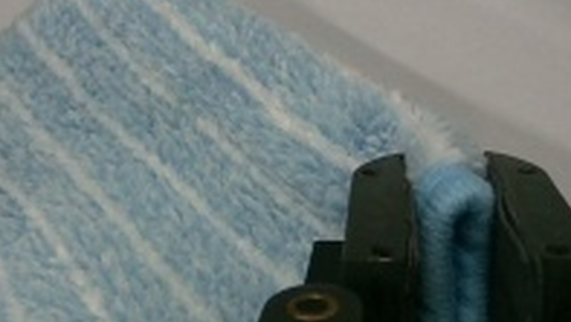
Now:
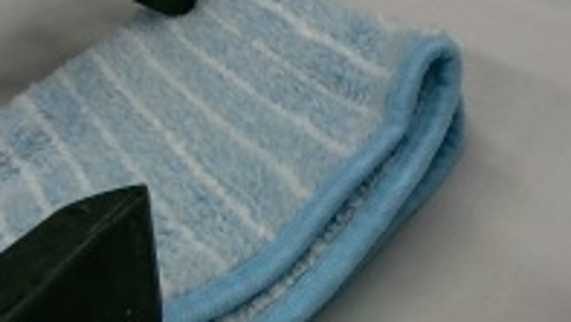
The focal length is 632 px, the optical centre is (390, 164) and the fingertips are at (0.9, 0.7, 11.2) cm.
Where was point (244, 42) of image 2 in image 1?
[183, 116]
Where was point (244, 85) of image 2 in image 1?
[191, 196]
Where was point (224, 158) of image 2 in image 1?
out of view
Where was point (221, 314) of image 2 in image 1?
out of view
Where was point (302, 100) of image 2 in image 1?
[284, 237]
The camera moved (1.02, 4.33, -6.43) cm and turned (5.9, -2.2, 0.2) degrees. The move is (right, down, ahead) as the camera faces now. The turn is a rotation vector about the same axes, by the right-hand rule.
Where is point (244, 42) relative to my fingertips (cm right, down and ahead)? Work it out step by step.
Match in image 1: (183, 116)
Lens distortion: small
Corrected for the turn = (183, 116) rotated by (-5.9, 2.2, -0.2) degrees = (210, 182)
Disparity in y = 182 - 42 = 140 px
Pixels from centre = 182 - 164 = 18 px
Depth = (focal length · move down - pixels from centre · move ahead) / disparity = (632 · 4.33 - 18 · (-6.43)) / 140 = (2736.56 - (-115.74)) / 140 = 2852.3 / 140 = 20.4 cm
Right of the camera = (x - centre x) · depth / focal length = (244 - 390) · 20.4 / 632 = -4.7 cm
Down from the camera = (y - centre y) · depth / focal length = (42 - 164) · 20.4 / 632 = -3.9 cm
From the fingertips = (right, down, depth) - fingertips = (-4.7, -3.9, 20.4) - (0.9, 0.7, 11.2) = (-5.6, -4.6, 9.2) cm
Between the fingers? no
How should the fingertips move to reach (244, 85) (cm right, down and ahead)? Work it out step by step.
Match in image 1: (191, 196)
Lens distortion: small
Corrected for the turn = (191, 196) rotated by (-5.9, 2.2, -0.2) degrees = (216, 262)
Disparity in y = 262 - 85 = 177 px
Pixels from centre = 262 - 164 = 98 px
Depth = (focal length · move down - pixels from centre · move ahead) / disparity = (632 · 4.33 - 98 · (-6.43)) / 177 = (2736.56 - (-630.14)) / 177 = 3366.7 / 177 = 19.0 cm
Right of the camera = (x - centre x) · depth / focal length = (244 - 390) · 19.0 / 632 = -4.4 cm
Down from the camera = (y - centre y) · depth / focal length = (85 - 164) · 19.0 / 632 = -2.4 cm
From the fingertips = (right, down, depth) - fingertips = (-4.4, -2.4, 19.0) - (0.9, 0.7, 11.2) = (-5.3, -3.1, 7.8) cm
Between the fingers? no
